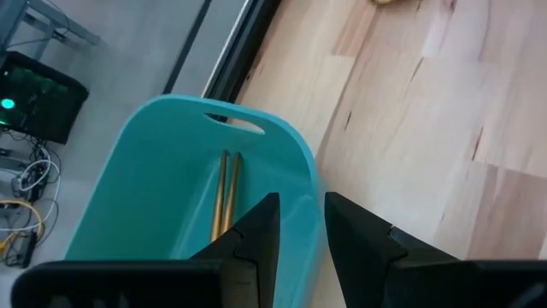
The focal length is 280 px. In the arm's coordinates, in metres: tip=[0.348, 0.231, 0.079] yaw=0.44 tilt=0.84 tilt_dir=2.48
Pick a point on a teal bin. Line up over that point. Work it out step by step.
Teal bin: pixel (155, 188)
Spot straight below the gripper: (350, 228)
Error right in the image ≈ -0.135 m
Error up in the image ≈ 0.033 m
Image right, in the arm's axes = (cos(yaw), sin(yaw)) = (cos(0.44), sin(0.44)) = (0.905, 0.426)
Image up, in the arm's axes = (-sin(yaw), cos(yaw)) = (-0.426, 0.905)
Move = error right × image right + error up × image up = -0.135 × (0.905, 0.426) + 0.033 × (-0.426, 0.905) = (-0.136, -0.028) m
New position = tip + move = (0.348, 0.231) + (-0.136, -0.028) = (0.212, 0.203) m
Distance to move = √((-0.136)² + (-0.028)²) = 0.139 m
Already lined up (within 0.02 m)? 0.139 ≥ 0.02, so no
